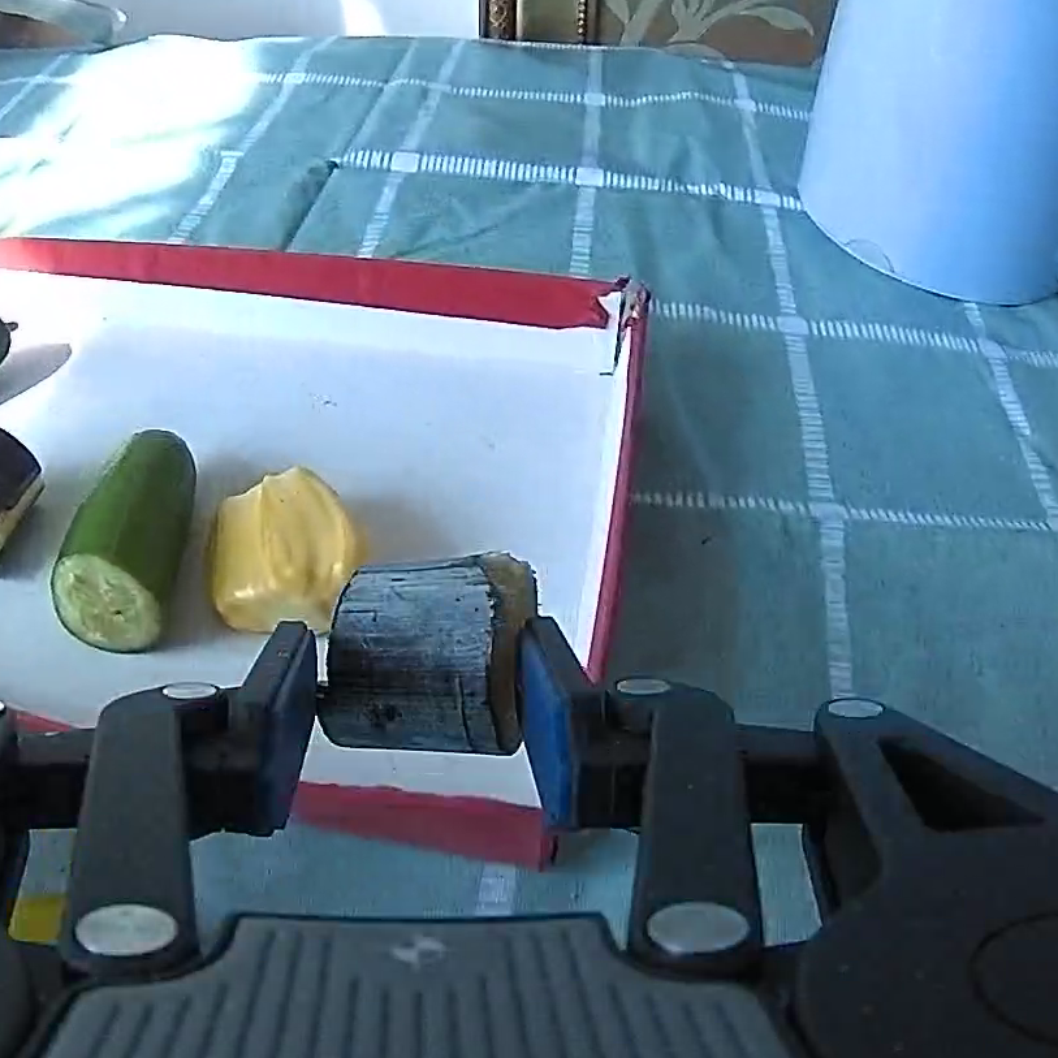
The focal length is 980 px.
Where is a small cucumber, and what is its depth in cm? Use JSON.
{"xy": [115, 569], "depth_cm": 24.3}
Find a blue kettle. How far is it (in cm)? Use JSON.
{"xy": [968, 158], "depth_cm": 35.4}
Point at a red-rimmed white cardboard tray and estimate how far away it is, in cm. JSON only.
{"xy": [462, 405], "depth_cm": 32.7}
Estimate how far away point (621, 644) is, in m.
0.259
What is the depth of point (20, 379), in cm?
34.7
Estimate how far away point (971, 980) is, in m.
0.046
